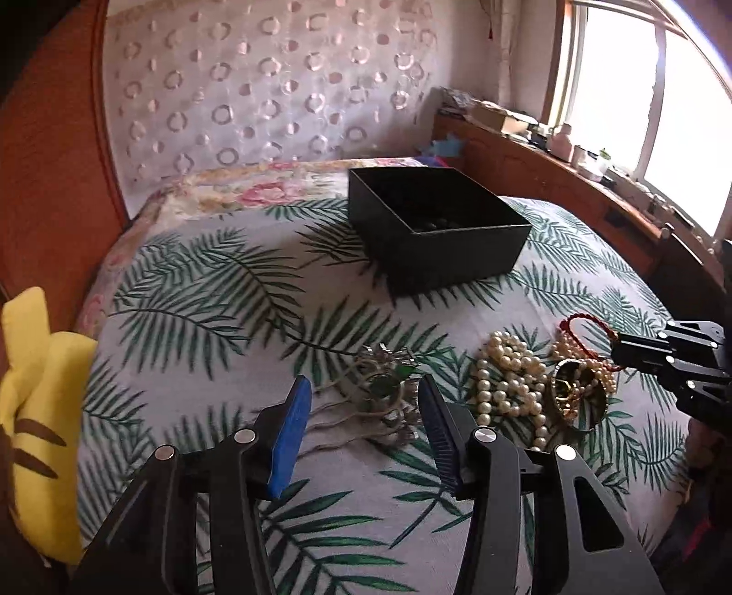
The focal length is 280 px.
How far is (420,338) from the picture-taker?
187 millimetres

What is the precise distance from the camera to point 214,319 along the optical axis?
0.602 ft

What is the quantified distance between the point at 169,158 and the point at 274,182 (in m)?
1.15

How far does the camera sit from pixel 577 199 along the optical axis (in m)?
1.02

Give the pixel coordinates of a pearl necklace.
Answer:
(507,380)

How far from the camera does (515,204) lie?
1.247 ft

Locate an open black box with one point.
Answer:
(439, 228)

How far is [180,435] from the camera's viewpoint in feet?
0.41

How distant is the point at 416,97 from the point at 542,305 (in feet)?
7.11

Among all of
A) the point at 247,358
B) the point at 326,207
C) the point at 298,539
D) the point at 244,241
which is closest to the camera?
the point at 298,539

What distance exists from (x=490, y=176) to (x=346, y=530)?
1915 millimetres

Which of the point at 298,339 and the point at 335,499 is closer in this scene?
the point at 335,499

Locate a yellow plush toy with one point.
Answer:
(36,402)

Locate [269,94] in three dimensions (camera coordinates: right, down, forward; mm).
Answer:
(-632, -1428, 1364)

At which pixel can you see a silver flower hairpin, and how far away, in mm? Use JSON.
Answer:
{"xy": [382, 389], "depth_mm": 153}

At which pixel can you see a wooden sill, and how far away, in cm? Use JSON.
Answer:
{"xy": [572, 183], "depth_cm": 101.2}

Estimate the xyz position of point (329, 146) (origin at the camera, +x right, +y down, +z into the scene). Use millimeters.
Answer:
(-267, -1206, 1797)

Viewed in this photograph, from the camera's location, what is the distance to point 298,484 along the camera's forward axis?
0.384 ft

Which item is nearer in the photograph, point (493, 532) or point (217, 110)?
point (493, 532)

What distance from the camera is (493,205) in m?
0.24

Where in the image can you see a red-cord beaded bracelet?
(585,330)

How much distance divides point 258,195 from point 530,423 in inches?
42.99

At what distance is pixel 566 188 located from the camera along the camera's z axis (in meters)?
1.05
